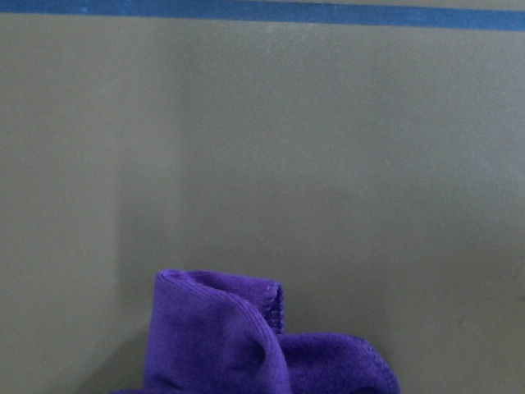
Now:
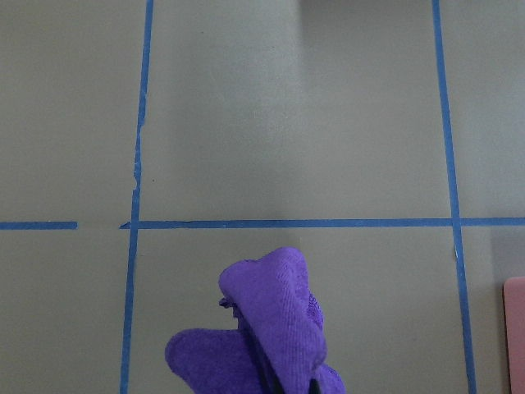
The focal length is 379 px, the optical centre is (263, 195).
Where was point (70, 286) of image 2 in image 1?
out of view
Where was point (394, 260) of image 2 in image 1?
[497, 113]
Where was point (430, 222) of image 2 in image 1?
out of view
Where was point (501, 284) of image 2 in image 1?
out of view
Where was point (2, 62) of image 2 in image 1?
out of view
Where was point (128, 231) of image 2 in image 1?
out of view
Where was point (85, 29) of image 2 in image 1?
out of view
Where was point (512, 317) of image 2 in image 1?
out of view
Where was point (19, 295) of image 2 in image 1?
out of view
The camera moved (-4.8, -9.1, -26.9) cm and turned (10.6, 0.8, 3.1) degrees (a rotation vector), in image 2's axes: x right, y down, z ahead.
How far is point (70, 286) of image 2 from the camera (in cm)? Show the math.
In image 1: out of view, so can't triangulate
Estimated depth ~ 46.2 cm
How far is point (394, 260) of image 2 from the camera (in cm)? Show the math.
In image 1: (497, 113)
Lens distortion: small
Without the rotation = (497, 113) rotated by (-10.6, -0.8, -3.1) degrees = (481, 173)
Shift in x = 481 - 394 = 87 px
Pixels from centre = 481 - 263 = 218 px
Depth = (focal length * move right - pixels from centre * move ahead) / shift = (379 * (-4.8) - 218 * (-26.9)) / 87 = (-1819.2 - (-5864.2)) / 87 = 4045 / 87 = 46.5 cm
